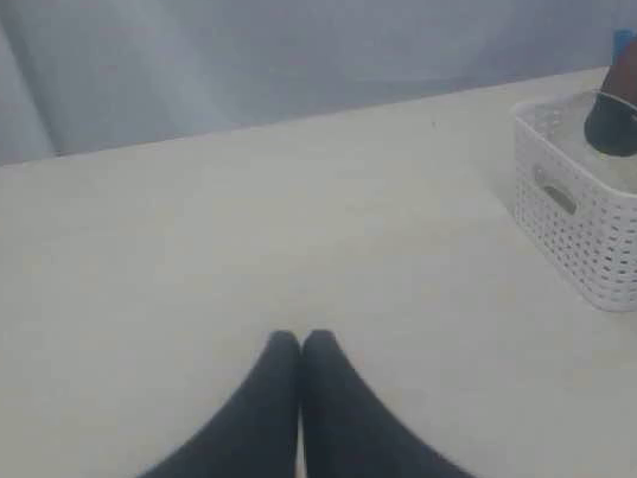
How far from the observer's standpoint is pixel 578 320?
1.211ft

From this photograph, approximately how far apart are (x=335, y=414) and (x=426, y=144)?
0.52 metres

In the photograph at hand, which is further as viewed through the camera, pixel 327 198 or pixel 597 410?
pixel 327 198

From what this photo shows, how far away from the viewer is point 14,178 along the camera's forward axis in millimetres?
600

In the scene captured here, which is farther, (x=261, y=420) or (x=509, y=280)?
(x=509, y=280)

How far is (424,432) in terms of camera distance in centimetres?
31.3

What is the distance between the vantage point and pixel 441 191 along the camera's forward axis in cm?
50.5

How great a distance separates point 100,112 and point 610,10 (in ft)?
2.05

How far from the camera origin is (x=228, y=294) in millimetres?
418

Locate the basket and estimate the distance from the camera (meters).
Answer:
(605, 227), 0.356 meters

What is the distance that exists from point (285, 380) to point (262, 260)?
14.10 inches

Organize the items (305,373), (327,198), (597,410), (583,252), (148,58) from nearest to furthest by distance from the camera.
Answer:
(305,373), (597,410), (583,252), (327,198), (148,58)

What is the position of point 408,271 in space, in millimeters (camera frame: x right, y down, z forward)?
(65, 23, 422)

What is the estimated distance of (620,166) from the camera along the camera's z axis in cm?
36.3

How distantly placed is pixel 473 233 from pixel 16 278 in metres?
0.36

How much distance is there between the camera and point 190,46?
0.66 metres

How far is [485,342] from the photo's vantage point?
1.184 ft

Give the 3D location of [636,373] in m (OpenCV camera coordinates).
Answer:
(0.176, 0.074, 0.333)
